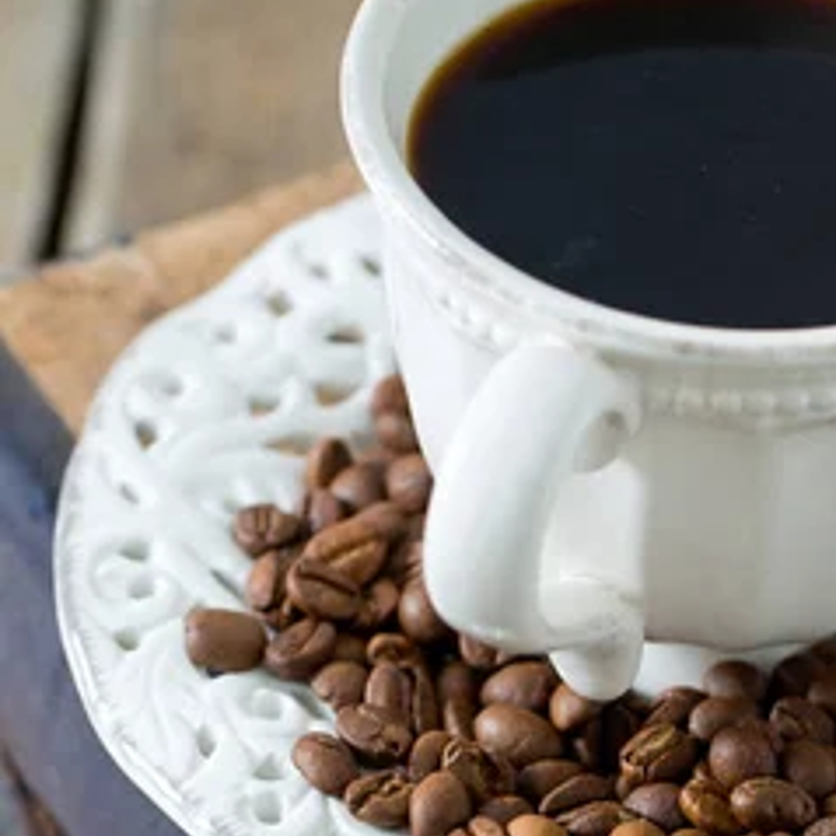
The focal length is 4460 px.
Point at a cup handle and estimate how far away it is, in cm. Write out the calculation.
Pixel: (519, 505)
Edges: (526, 344), (575, 690)
Span in pixels = sqrt((575 - 526)^2 + (690 - 344)^2) = 349 px
Real span: about 3.8 cm
Depth = focal length * real span / span in pixels = 4460 * 3.8 / 349 = 48.6 cm
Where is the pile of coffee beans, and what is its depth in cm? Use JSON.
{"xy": [722, 757], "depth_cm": 52.9}
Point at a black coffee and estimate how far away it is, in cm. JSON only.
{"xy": [739, 152], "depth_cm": 52.2}
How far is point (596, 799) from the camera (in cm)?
53.1
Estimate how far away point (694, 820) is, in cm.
52.6
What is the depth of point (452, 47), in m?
0.53
